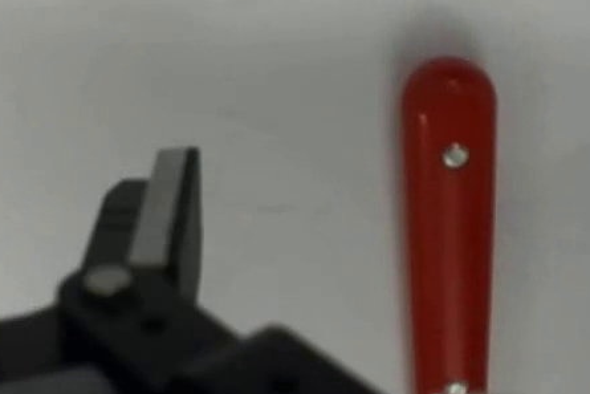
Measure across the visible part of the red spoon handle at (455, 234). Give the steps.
True size: about 1.8 cm
Edges: (401, 236), (494, 233)
Apparent size = sqrt((494 - 401)^2 + (236 - 233)^2) = 93 px
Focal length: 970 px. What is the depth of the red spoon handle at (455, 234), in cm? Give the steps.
Depth = focal length * true size / apparent size = 970 * 1.8 / 93 = 18.8 cm
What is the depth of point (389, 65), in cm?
18.2
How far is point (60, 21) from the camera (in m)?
0.175
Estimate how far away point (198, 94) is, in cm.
18.1
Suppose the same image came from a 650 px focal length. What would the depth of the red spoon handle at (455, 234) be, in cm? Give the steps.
Depth = focal length * true size / apparent size = 650 * 1.8 / 93 = 12.6 cm
